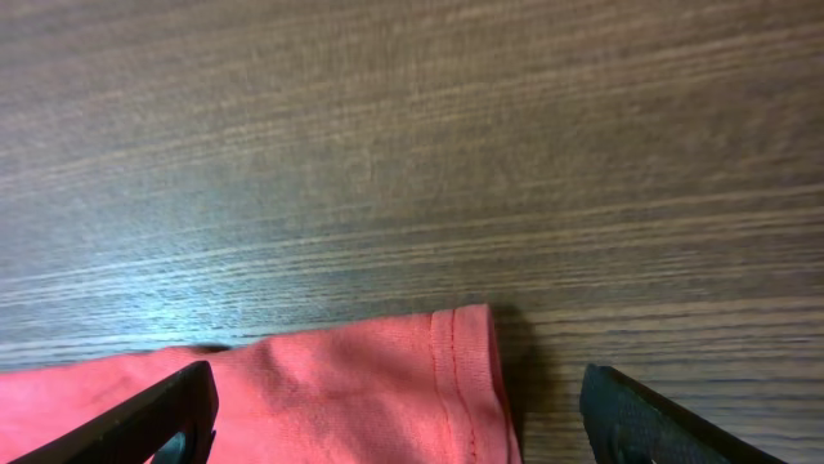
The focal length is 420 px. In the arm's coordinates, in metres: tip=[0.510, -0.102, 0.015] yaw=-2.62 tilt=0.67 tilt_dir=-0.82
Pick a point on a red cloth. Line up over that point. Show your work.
Red cloth: pixel (376, 391)
Spot straight below the gripper: (421, 373)
Gap right in the image ≈ -0.013 m
Gap up in the image ≈ -0.005 m
Image right, in the arm's axes = (cos(yaw), sin(yaw)) = (cos(-2.62), sin(-2.62)) = (-0.867, -0.498)
Image up, in the arm's axes = (-sin(yaw), cos(yaw)) = (0.498, -0.867)
Move = gap right × image right + gap up × image up = -0.013 × (-0.867, -0.498) + (-0.005) × (0.498, -0.867) = (0.009, 0.011) m
Target = tip + move = (0.510, -0.102) + (0.009, 0.011) = (0.519, -0.091) m
Length of the move = √(0.009² + 0.011²) = 0.014 m
Already lined up (within 0.02 m)? 0.014 < 0.02, so yes
